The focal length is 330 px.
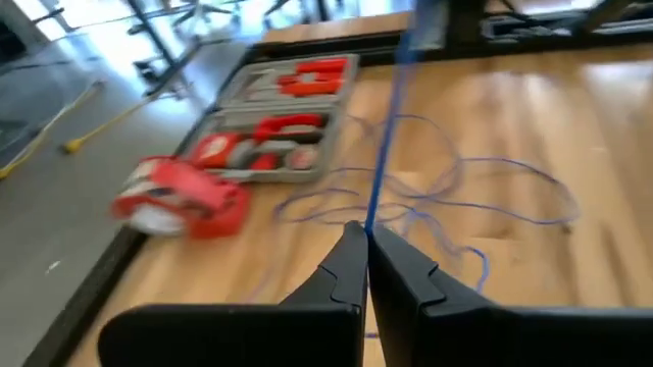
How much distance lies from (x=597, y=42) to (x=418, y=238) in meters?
0.38

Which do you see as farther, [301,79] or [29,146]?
[29,146]

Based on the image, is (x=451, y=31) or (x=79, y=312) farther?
(x=451, y=31)

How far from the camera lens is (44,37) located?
12.821ft

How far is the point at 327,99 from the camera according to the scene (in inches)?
18.41

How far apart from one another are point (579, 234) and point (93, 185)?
2.40m

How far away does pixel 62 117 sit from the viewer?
276.1 cm

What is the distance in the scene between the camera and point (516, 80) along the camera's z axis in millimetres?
433

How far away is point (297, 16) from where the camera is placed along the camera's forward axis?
2.90 meters

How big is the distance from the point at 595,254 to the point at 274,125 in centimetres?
38.0

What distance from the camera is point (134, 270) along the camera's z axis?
378mm

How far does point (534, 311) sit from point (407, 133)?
0.40 m

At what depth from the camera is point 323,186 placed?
1.290 ft

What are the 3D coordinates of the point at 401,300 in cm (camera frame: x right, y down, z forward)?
(1.4, 2.3, 6.5)

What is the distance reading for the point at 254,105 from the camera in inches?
19.75

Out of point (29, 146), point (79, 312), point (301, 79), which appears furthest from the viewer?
point (29, 146)

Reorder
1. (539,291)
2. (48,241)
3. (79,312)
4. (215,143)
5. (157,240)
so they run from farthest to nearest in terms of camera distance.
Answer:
1. (48,241)
2. (215,143)
3. (157,240)
4. (79,312)
5. (539,291)

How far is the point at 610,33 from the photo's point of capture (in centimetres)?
42.5

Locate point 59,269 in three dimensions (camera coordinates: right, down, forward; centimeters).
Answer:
(-132.0, 40.6, 159.7)

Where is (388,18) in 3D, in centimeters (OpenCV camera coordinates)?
(10.9, -31.2, 61.0)

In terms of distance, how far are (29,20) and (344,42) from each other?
4915mm

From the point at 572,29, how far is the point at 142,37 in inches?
163.43

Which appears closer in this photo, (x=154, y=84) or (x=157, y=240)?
(x=157, y=240)
